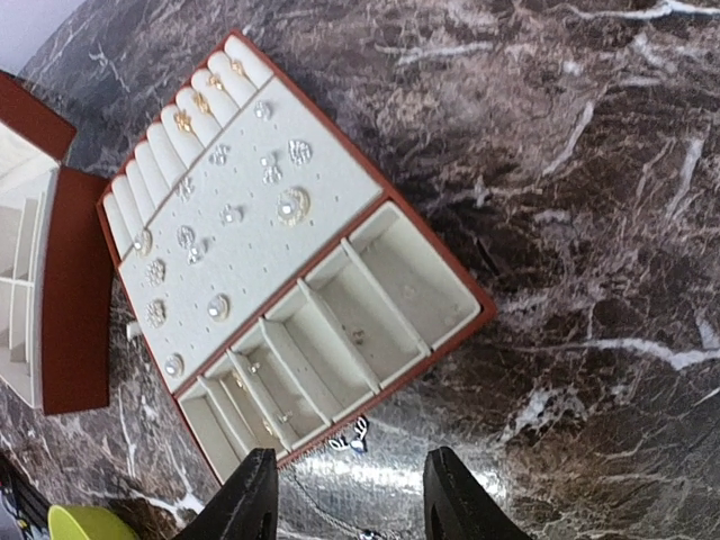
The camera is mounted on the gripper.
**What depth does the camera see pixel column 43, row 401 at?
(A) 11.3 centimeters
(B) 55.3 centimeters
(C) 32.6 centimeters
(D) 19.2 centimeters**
D

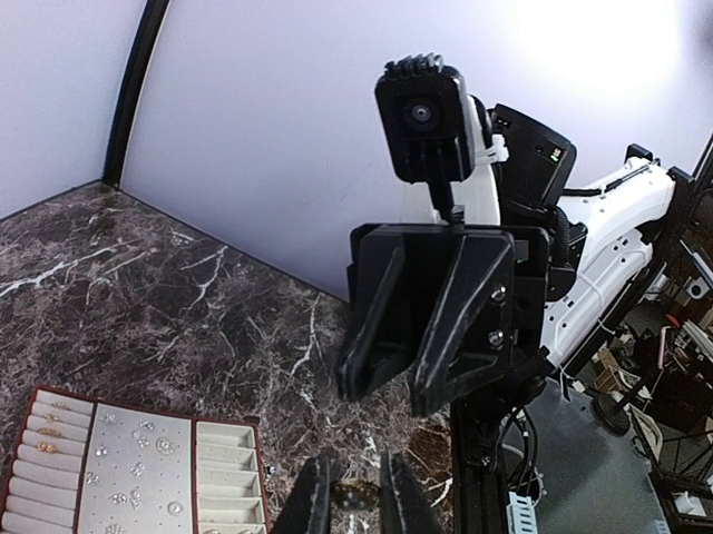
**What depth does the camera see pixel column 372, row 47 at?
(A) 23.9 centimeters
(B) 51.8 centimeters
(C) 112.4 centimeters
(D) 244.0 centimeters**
B

